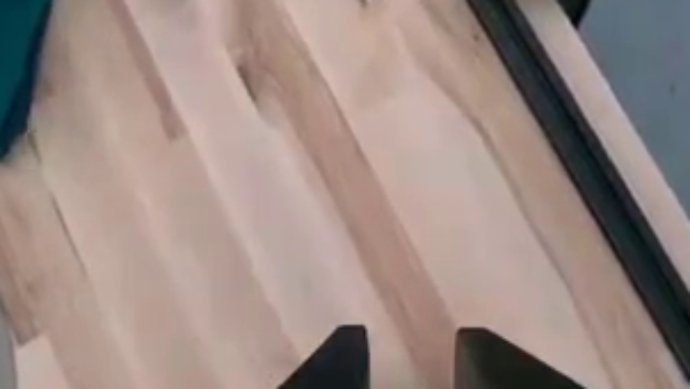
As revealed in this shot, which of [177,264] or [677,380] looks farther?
[177,264]

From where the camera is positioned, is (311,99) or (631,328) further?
(311,99)

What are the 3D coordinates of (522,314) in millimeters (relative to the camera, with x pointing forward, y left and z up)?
(409, -98, -67)

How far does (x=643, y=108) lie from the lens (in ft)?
4.012

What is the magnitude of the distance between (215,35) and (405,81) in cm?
12.1

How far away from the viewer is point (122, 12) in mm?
473

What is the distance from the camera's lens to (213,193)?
44.4 cm

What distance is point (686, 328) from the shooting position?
0.389 metres

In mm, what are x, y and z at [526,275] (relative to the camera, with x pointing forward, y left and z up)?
(413, -101, -46)

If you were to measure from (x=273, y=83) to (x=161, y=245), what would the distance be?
0.118 meters

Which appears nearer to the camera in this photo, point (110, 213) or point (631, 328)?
point (631, 328)

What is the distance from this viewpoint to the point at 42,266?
1.476 ft

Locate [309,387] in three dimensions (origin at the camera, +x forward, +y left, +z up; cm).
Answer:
(8.1, 0.4, -2.1)

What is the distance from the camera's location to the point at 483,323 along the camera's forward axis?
16.20 inches

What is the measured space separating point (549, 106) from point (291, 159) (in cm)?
15.1

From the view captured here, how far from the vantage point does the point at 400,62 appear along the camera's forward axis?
1.456 ft

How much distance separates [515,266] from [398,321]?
0.237ft

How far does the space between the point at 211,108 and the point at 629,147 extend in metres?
0.244

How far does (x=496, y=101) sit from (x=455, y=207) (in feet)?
0.215

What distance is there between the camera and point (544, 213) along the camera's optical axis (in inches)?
16.42

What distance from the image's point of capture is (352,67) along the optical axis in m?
0.447
